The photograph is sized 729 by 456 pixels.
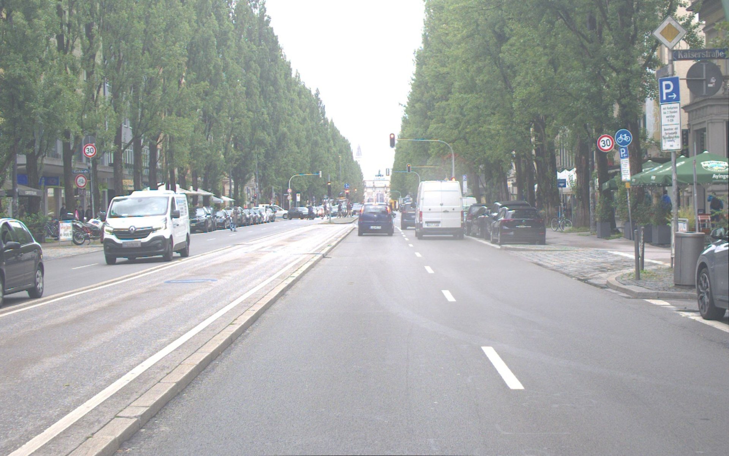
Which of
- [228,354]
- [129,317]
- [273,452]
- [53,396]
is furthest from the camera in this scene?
[129,317]

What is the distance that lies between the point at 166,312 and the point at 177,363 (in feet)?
17.3

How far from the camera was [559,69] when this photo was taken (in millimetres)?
51281

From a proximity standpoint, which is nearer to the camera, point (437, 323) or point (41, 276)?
point (437, 323)

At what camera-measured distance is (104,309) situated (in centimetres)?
1754

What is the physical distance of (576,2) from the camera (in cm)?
4823

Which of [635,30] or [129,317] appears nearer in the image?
[129,317]

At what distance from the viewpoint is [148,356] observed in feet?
39.7

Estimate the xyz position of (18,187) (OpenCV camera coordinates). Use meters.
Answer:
(-14.99, -1.57, 56.68)

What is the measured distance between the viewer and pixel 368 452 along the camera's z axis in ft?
26.3

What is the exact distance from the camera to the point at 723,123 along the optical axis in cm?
5566

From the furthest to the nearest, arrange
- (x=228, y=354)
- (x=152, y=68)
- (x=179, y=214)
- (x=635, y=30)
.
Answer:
(x=152, y=68), (x=635, y=30), (x=179, y=214), (x=228, y=354)

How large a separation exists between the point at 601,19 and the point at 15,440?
50.6 metres

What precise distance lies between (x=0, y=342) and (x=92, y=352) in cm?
172

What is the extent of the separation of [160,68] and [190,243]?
1602 inches

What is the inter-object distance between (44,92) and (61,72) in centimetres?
117

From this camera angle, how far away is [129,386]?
1016 centimetres

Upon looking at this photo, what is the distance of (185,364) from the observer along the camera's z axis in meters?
11.6

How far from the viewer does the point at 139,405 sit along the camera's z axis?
30.4ft

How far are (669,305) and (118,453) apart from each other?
12.8 metres

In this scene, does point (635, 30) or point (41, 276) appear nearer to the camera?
point (41, 276)

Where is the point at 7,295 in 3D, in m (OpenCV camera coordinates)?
(-5.49, 1.11, 20.11)

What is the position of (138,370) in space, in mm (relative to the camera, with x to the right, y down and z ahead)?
(-1915, 1252, 11147)
